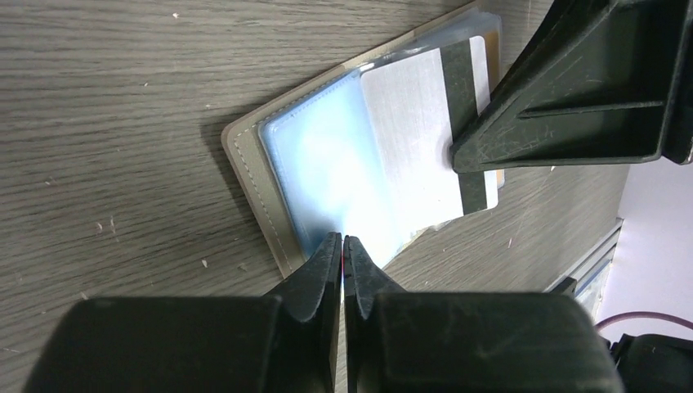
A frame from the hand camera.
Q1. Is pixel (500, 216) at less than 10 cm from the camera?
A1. No

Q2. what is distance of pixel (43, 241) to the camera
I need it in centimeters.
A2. 9.3 cm

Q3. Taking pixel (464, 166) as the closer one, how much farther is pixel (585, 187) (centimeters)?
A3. 22.6 cm

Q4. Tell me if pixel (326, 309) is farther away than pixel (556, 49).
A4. No

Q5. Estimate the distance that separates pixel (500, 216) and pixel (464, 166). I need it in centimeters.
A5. 12.4 cm

